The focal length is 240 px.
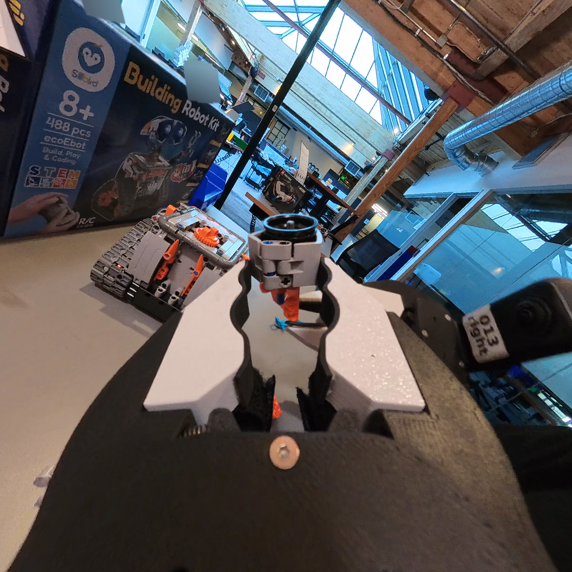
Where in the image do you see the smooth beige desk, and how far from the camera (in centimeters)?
(46, 340), 20.4 centimeters

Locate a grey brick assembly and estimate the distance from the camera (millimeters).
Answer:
(284, 260), 125 millimeters

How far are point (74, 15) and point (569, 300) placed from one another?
380 millimetres

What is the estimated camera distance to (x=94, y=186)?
0.950ft

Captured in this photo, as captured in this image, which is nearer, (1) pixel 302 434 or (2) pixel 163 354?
(1) pixel 302 434

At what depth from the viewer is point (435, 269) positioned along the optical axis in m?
4.19

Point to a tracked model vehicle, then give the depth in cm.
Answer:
[167,260], 25.6 cm

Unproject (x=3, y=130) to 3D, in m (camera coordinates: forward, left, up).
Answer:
(0.198, 0.233, 0.128)

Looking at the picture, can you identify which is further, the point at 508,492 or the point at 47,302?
the point at 47,302

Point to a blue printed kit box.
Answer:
(102, 136)

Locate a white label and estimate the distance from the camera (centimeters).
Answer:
(484, 335), 18.8 centimeters

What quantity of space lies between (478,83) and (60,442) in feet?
15.40

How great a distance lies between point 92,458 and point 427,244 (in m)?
4.75

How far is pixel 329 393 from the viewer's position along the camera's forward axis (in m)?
0.07

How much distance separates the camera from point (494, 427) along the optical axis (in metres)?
0.33

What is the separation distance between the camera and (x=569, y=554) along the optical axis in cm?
18.5

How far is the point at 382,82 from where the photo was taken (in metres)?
4.73

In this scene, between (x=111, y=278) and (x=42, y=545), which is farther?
(x=111, y=278)

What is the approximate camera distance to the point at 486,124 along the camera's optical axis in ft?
9.09

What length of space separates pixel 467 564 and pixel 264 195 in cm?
212.7

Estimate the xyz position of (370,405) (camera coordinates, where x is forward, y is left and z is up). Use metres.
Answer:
(0.062, -0.022, -0.031)

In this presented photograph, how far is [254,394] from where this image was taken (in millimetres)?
276
